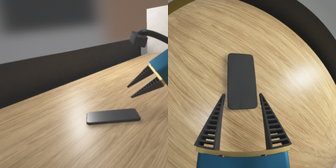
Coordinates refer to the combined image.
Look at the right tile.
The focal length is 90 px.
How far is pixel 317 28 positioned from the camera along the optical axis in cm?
33.0

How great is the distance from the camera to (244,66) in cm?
21.9

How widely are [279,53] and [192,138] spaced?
0.375 metres

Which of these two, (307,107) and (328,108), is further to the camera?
(328,108)

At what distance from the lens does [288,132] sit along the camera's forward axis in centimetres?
22.0

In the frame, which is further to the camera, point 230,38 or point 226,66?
point 230,38

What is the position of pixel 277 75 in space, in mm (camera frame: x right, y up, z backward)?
(80, 26, -256)

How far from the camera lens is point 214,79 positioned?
195mm

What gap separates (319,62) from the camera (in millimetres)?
392

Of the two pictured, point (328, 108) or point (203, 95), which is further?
point (328, 108)

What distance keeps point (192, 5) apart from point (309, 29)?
2.304 feet

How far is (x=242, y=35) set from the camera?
0.850 feet

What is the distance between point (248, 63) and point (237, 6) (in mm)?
380

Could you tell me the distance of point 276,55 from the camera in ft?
0.913

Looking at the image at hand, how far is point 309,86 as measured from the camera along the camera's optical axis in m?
0.298

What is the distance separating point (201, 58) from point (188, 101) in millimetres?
121

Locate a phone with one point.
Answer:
[241, 82]

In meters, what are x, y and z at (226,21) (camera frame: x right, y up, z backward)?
(-0.092, 0.245, -0.260)
